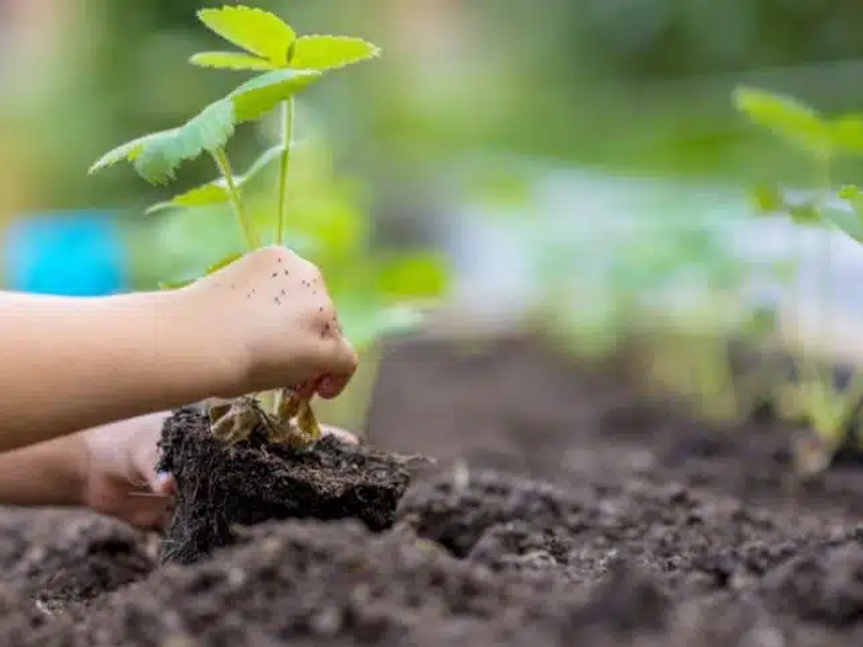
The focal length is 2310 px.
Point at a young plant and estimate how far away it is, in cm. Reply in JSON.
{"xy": [819, 383], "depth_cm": 131.4}
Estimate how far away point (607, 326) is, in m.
1.857
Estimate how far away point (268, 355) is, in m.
0.767
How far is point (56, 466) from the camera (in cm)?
93.0
